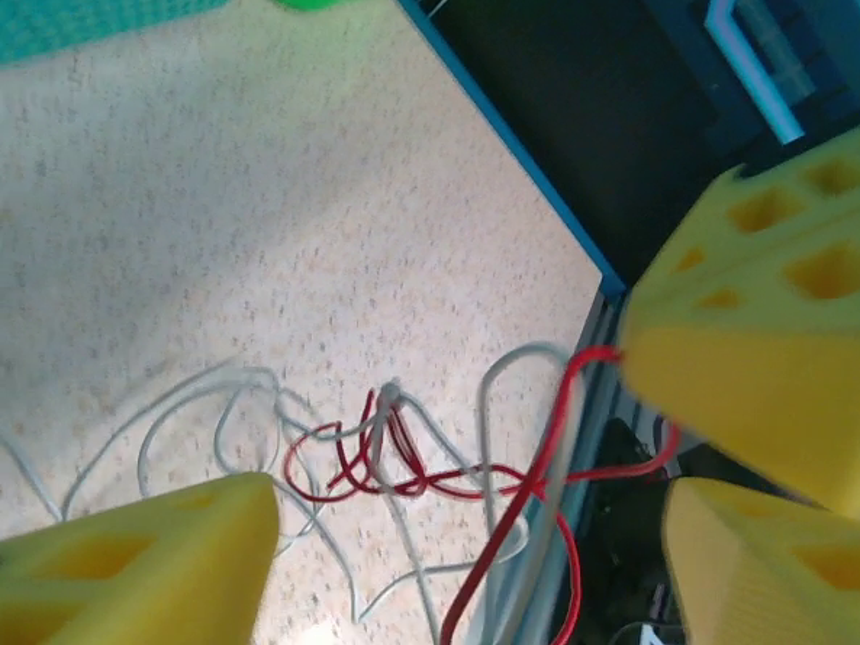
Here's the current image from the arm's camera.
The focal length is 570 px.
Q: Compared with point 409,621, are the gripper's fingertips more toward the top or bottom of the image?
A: top
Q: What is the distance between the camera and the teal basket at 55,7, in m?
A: 0.209
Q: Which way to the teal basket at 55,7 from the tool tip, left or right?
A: left
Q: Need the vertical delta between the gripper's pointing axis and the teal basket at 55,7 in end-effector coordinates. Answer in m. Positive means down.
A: -0.074
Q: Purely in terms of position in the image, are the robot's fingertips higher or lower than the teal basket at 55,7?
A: lower
